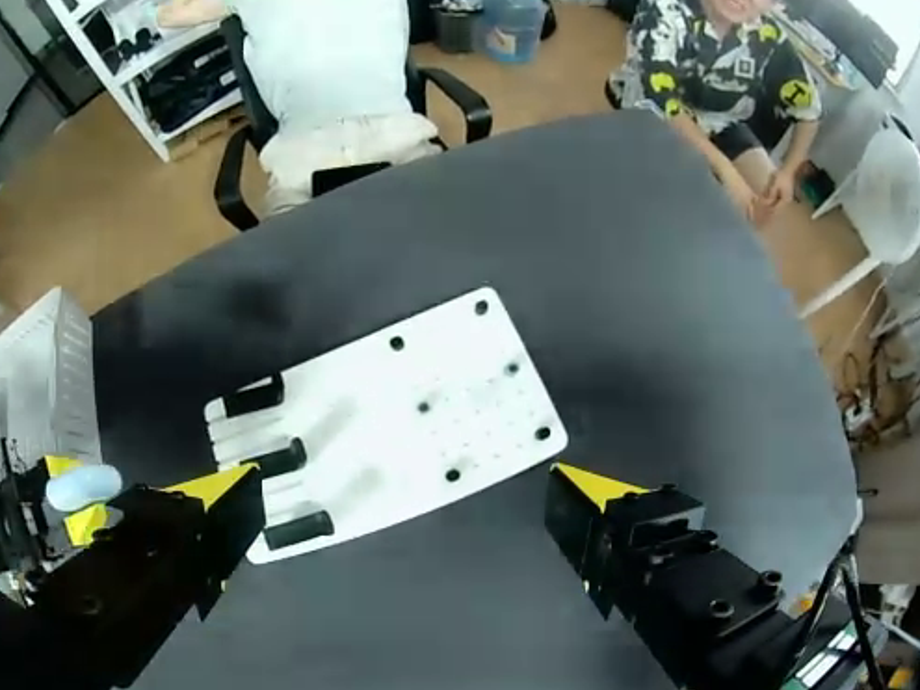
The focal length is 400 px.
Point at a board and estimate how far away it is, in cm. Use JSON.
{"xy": [404, 404], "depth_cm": 32.5}
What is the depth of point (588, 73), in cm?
153.9
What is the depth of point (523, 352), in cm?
33.1
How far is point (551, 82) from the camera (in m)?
1.51
